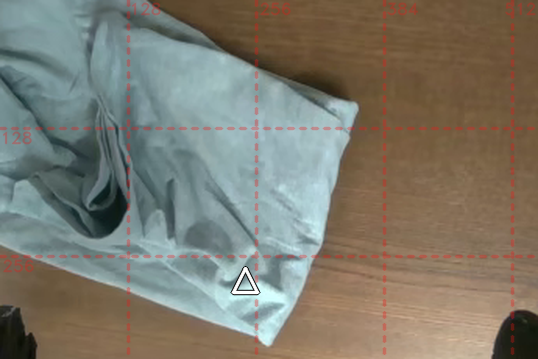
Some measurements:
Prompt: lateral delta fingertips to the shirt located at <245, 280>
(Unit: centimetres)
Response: 1.2 centimetres to the left to line up with the shirt located at <245, 280>.

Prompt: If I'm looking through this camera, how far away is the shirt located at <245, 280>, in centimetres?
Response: Depth: 36.7 centimetres.

